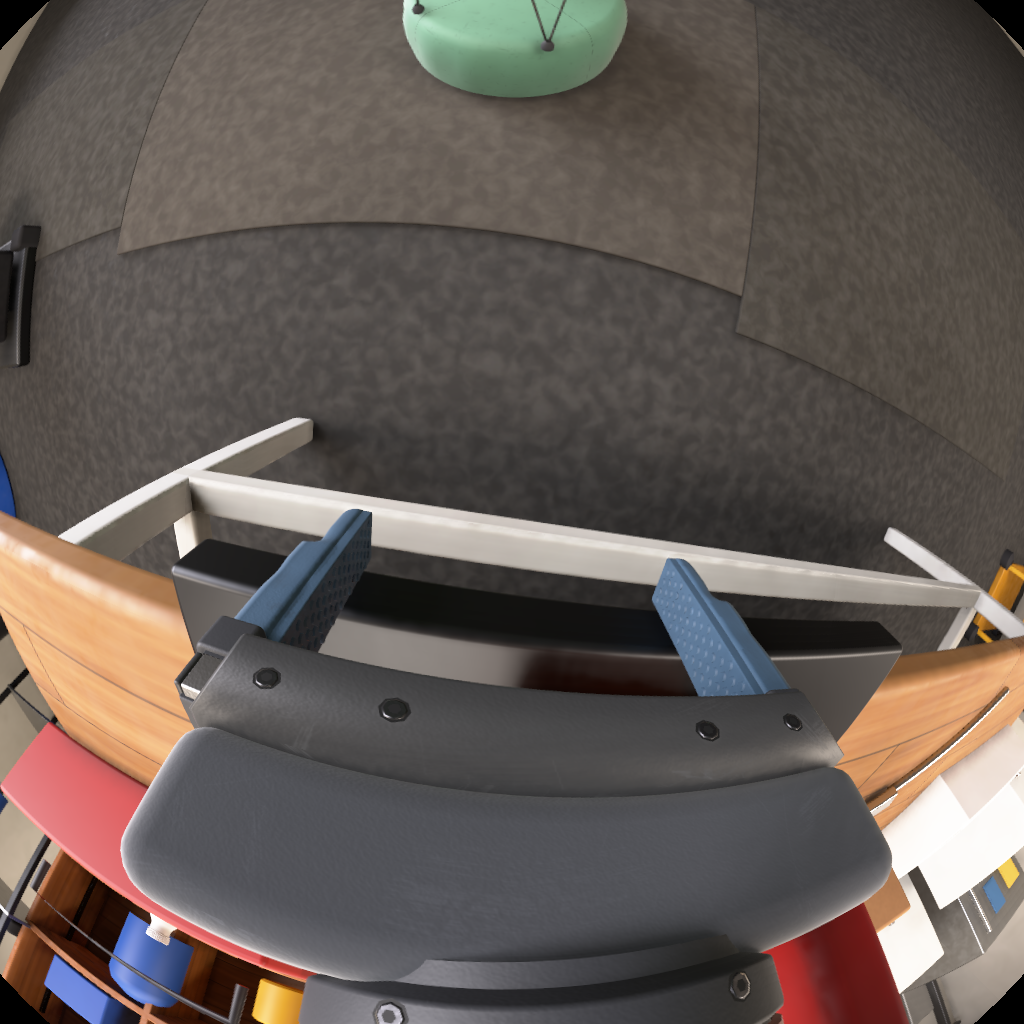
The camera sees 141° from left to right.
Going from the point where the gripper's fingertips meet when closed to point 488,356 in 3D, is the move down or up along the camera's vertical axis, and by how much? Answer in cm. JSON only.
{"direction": "up", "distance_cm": 38.3}

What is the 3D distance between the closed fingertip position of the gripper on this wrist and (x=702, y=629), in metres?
0.069

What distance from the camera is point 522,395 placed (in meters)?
0.968

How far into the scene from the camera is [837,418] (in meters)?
0.975

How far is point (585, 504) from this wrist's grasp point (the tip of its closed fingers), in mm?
943

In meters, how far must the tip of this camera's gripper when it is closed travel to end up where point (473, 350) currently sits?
0.875

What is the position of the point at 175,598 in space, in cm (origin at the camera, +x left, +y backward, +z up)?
(22.3, -20.9, -5.7)

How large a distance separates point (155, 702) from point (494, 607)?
316 millimetres

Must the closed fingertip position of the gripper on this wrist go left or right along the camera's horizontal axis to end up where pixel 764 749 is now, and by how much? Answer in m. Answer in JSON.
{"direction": "right", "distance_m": 0.040}

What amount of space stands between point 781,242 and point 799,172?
0.269 m

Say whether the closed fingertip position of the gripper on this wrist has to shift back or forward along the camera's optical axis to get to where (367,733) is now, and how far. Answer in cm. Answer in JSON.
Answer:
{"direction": "back", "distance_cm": 10.3}

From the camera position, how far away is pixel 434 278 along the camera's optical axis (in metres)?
0.857

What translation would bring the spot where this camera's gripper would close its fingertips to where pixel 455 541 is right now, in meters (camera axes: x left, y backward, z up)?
(0.079, -0.405, -0.022)

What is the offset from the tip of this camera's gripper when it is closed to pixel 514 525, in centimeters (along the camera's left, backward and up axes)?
(0.0, -41.6, -0.1)

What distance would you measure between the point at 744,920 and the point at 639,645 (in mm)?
114

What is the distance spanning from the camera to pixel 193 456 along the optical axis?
1002 mm

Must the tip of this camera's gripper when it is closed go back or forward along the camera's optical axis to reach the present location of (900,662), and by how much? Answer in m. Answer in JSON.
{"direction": "forward", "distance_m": 0.107}

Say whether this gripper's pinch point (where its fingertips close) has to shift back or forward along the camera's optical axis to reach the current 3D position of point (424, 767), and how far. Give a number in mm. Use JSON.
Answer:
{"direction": "back", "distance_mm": 106}

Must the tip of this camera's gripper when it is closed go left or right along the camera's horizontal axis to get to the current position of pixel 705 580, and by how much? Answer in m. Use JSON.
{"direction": "right", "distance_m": 0.295}

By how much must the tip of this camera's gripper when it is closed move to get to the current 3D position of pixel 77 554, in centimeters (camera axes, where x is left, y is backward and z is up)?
(35.9, -5.3, -1.7)
